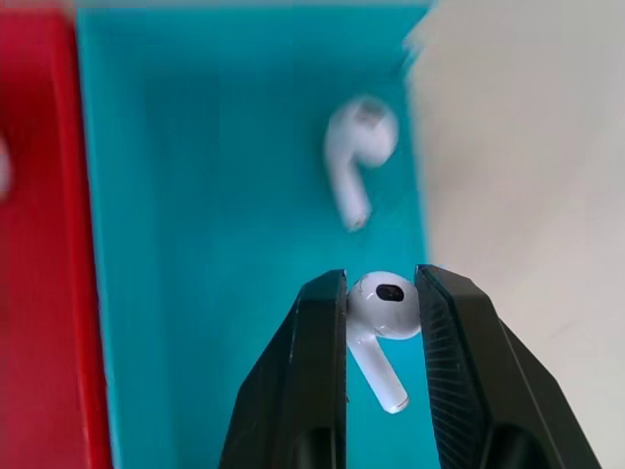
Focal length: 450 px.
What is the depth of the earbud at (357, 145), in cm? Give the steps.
True size ≈ 4.0 cm
Opposite edges: (336, 204), (375, 99)
Size in pixels = sqrt((375 - 336)^2 + (204 - 99)^2) = 112 px
Depth = focal length * true size / size in pixels = 450 * 4.0 / 112 = 16.1 cm
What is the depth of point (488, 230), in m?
0.167
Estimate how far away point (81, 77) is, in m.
0.122
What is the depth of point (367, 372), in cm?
10.4
